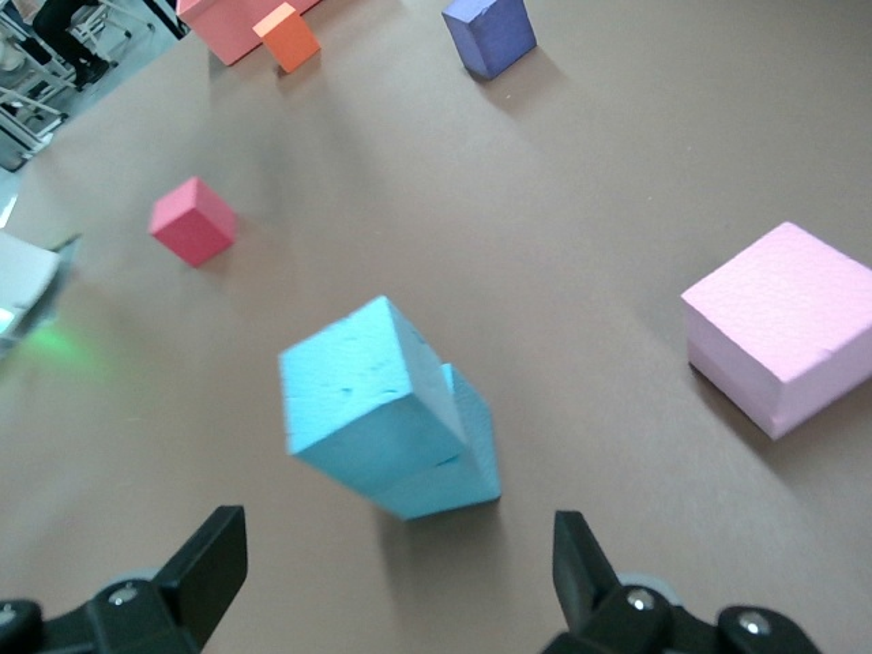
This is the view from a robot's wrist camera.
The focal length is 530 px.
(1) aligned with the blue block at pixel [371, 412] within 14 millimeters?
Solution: No
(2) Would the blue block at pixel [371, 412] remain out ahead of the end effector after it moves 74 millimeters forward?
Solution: No
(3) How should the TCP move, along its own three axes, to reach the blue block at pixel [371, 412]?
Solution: Left by 16 millimeters, up by 21 millimeters, forward by 51 millimeters
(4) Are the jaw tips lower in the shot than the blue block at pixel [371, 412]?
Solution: Yes
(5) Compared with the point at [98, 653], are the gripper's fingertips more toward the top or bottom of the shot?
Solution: Top
